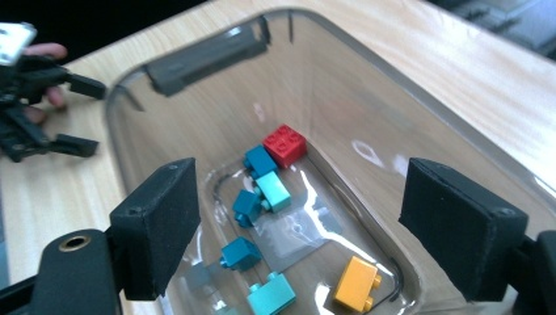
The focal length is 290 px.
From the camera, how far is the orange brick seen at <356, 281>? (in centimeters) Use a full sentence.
The orange brick seen at <356, 281> has a depth from the camera of 19.6 centimeters.
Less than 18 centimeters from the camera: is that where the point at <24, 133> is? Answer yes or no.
No
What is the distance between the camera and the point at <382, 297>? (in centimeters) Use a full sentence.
Measured from the camera, the point at <382, 297> is 21.7 centimeters away.
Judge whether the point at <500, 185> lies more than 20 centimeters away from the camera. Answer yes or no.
No
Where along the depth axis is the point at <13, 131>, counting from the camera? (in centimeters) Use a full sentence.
The range from the camera to the point at <13, 131> is 27.0 centimeters.
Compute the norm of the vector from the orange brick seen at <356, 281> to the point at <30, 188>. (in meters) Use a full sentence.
Measured point to point, the orange brick seen at <356, 281> and the point at <30, 188> are 0.345 meters apart.
